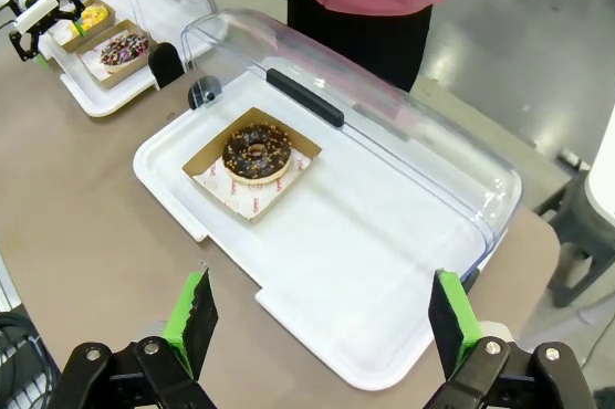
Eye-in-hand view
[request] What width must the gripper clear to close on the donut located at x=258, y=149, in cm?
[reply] About 9.2cm
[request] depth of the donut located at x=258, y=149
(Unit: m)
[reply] About 0.537m
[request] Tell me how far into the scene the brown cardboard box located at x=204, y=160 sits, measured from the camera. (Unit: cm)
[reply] About 53.5cm
